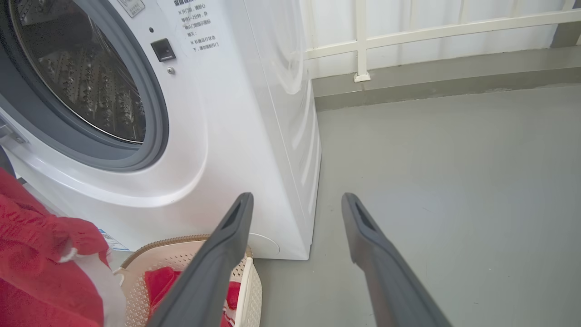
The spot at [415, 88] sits 88.7 centimetres from the camera.
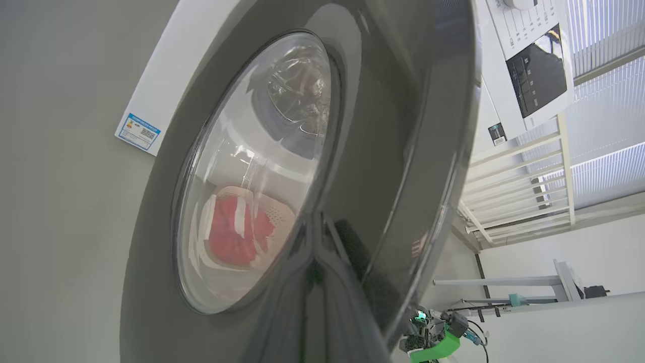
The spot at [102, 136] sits 53.1 centimetres from the camera.
